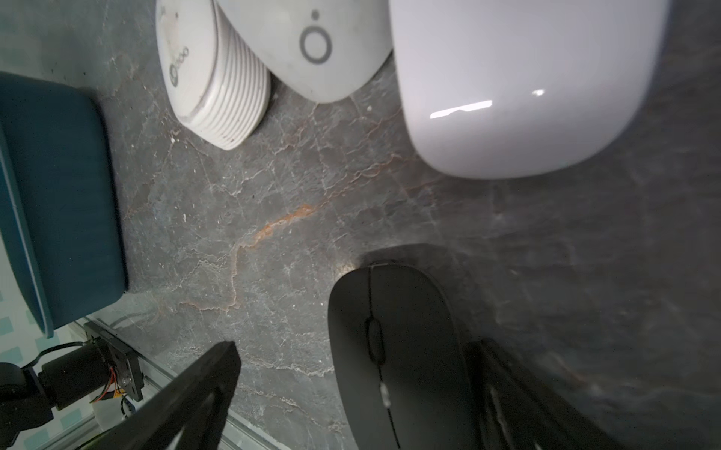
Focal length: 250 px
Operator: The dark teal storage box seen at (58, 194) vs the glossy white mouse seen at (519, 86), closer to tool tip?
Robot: glossy white mouse
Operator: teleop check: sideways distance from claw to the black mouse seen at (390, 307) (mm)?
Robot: 13 right
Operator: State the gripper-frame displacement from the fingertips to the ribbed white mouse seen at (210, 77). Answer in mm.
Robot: 66 left / 90 up / 63 forward
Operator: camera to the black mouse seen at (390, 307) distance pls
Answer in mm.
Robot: 95
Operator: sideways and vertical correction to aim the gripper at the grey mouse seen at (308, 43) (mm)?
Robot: 18 left / 100 up
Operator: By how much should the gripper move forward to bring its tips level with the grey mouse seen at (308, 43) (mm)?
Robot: 42
